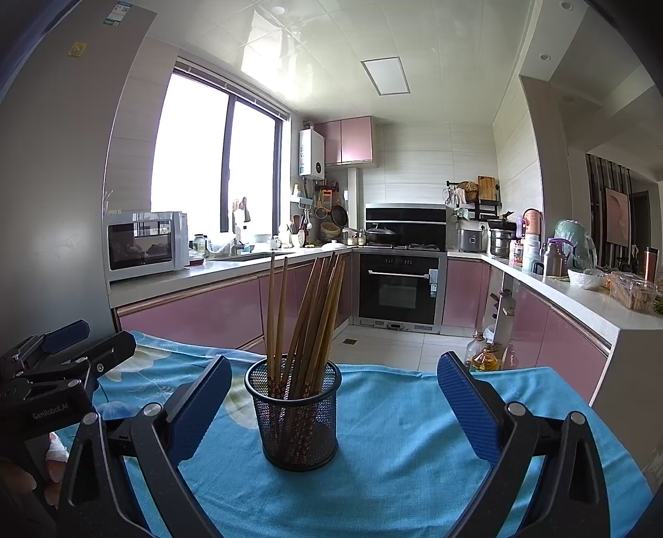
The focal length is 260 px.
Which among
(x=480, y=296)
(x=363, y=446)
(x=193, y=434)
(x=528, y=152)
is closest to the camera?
(x=193, y=434)

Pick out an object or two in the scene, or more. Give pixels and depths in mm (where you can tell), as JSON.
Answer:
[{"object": "oven", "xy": [400, 286], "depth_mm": 2305}, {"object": "microwave", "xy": [145, 244], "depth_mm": 771}, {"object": "blue floral tablecloth", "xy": [394, 447], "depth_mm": 231}, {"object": "black mesh holder", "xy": [295, 414]}]

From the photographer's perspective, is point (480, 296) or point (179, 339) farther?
point (480, 296)

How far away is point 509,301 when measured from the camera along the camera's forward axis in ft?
4.411

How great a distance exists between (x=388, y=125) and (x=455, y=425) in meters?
3.103

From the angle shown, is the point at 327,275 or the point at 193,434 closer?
the point at 193,434

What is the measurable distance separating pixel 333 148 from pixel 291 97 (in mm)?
818

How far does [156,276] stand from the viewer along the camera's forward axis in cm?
82.0

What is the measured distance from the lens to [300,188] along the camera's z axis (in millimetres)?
2398

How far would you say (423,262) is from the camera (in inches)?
85.28

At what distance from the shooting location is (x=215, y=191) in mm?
1653

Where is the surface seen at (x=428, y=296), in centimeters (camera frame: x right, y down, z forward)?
(87.3, 8.6, 221.4)

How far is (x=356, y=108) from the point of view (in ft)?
7.124

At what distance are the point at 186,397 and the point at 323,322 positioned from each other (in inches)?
7.47

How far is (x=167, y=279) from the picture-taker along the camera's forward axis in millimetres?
755

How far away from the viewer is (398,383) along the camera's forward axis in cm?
35.2

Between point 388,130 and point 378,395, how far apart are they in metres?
3.019

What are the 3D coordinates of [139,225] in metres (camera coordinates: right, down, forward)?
(-0.725, -0.229, 0.734)
